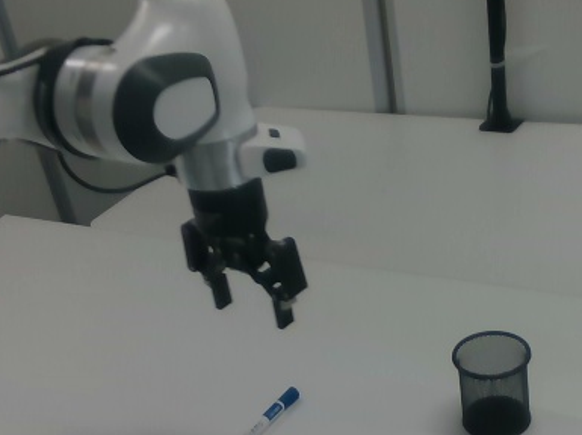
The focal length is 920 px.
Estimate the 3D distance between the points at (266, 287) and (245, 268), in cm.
3.0
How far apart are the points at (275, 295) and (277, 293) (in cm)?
0.3
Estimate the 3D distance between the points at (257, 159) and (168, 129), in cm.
12.1
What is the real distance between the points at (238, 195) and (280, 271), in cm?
8.6
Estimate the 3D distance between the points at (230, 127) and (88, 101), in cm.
14.0
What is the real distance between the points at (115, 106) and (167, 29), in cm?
8.9
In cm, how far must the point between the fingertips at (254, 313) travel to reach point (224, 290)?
4.7
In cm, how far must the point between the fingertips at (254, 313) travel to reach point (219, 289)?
4.9
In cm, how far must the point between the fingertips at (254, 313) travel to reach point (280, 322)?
5.1
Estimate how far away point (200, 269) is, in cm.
101.2
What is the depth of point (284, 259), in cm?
91.8
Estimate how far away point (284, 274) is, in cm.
92.0
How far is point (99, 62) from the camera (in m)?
0.771
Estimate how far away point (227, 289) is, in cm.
102.5
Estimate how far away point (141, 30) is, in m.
0.783
